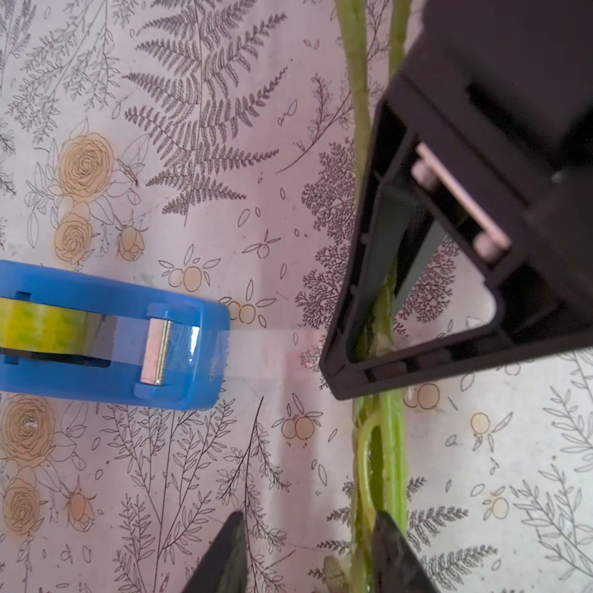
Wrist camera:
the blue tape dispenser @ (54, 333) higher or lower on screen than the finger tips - higher
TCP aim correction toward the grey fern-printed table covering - left: 4 inches, up: 3 inches
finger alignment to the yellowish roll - left: 5 inches, up: 1 inch
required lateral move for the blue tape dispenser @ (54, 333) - left
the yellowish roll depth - 5 inches
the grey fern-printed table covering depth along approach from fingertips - 6 inches
